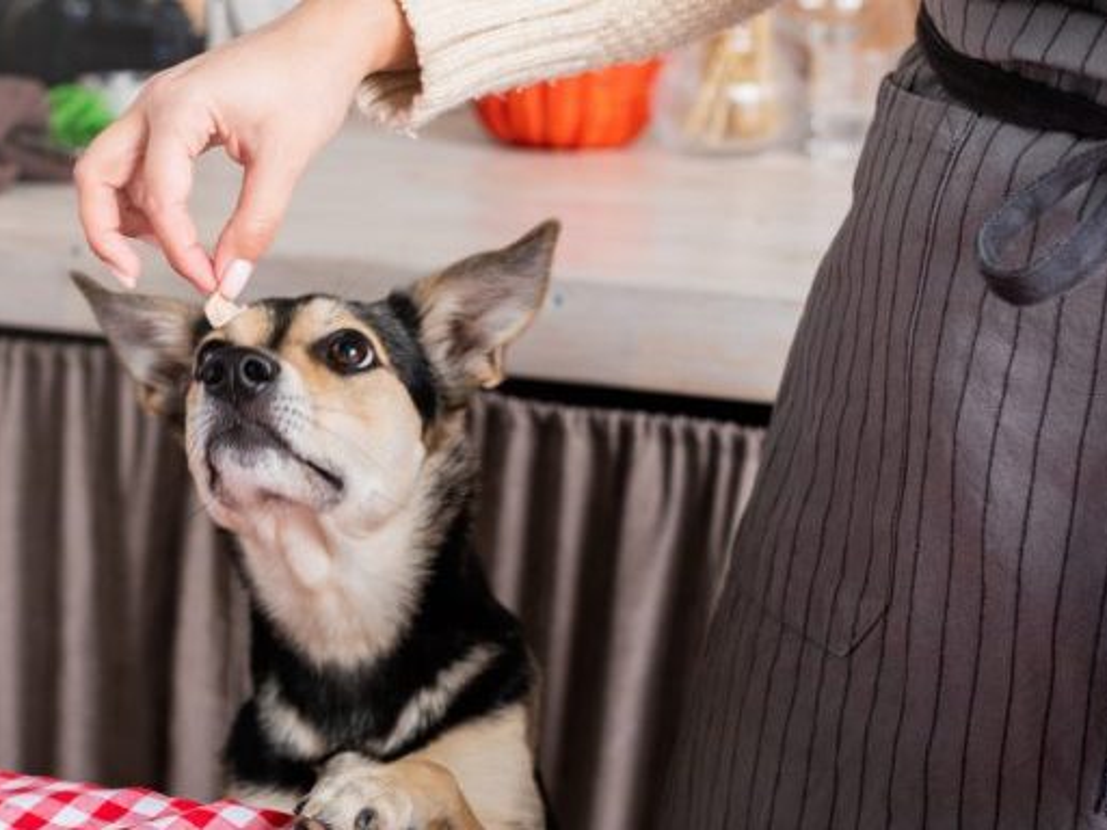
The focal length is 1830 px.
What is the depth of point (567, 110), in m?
2.277
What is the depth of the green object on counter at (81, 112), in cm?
224.8
